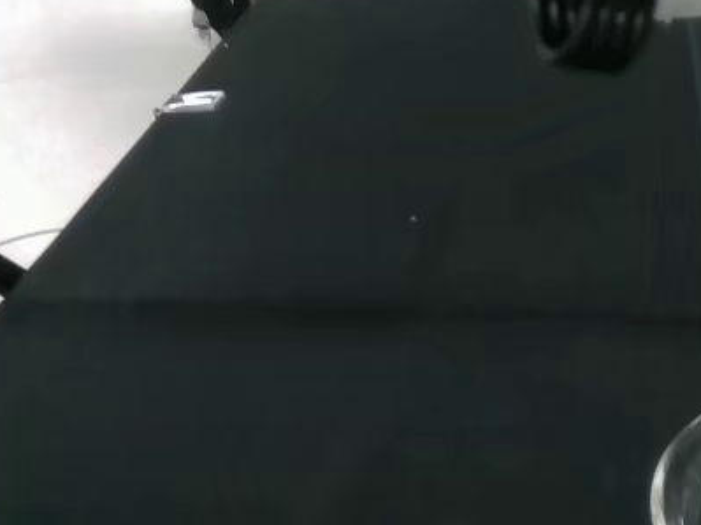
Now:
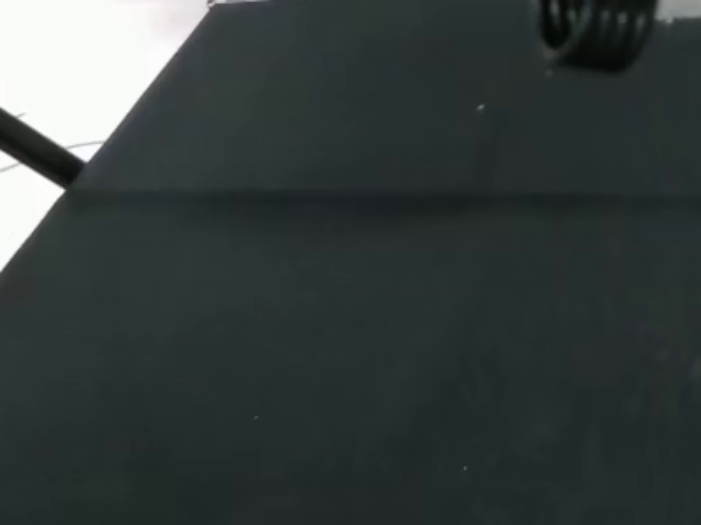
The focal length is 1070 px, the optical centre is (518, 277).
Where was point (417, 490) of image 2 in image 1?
out of view
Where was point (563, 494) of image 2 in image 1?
out of view
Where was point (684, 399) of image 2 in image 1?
[594, 518]
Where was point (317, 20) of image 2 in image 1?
[258, 130]
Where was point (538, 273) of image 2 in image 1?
[459, 387]
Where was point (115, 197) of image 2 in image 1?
[50, 308]
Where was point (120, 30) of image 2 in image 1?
[89, 119]
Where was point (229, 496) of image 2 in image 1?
out of view
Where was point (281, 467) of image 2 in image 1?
out of view
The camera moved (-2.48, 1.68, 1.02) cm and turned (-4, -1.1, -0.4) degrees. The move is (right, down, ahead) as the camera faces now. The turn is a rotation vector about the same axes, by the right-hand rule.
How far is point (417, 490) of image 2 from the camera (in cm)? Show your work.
Same point in image 1: out of view, so can't triangulate
Depth ≈ 39.0 cm
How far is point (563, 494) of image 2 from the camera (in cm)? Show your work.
Same point in image 1: out of view, so can't triangulate
Depth ≈ 37.3 cm
